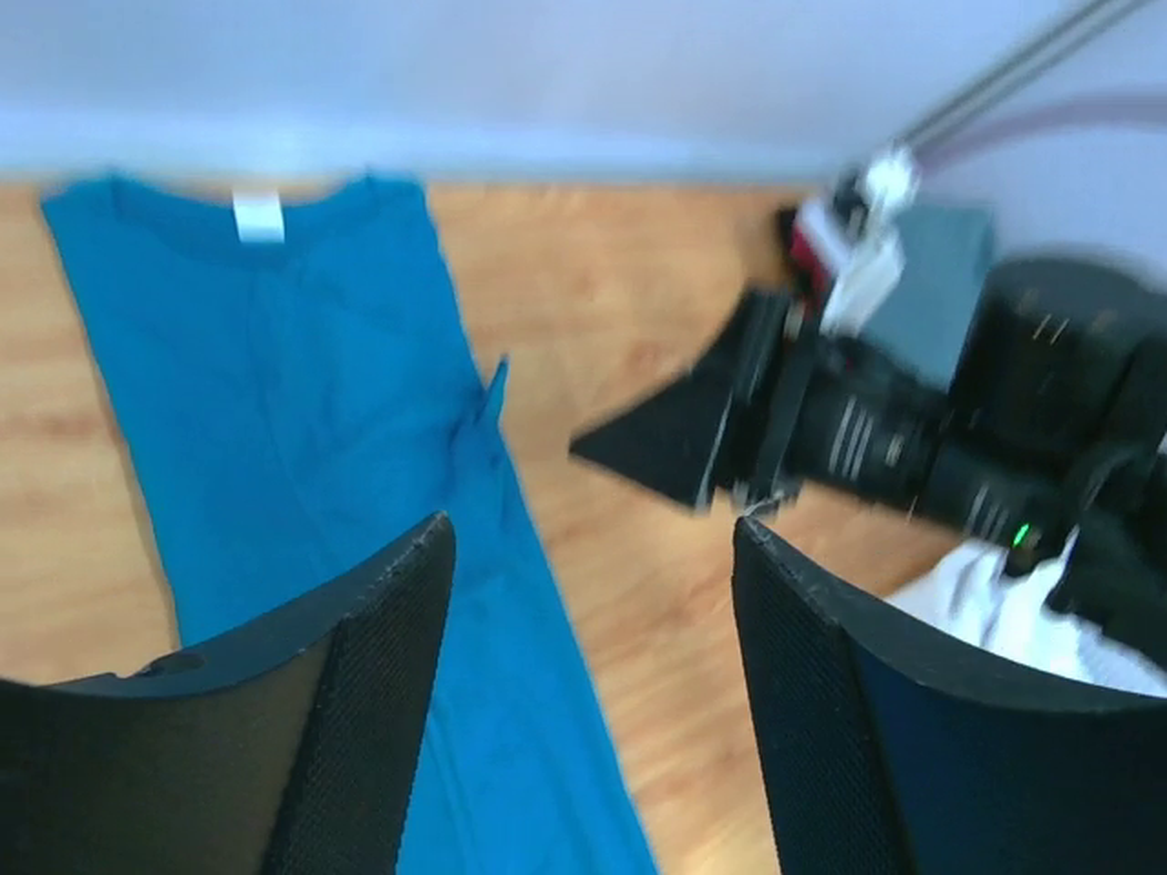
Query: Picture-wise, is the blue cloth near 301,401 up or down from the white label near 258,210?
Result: down
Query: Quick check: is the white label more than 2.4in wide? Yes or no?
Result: No.
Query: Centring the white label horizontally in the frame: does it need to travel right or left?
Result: right
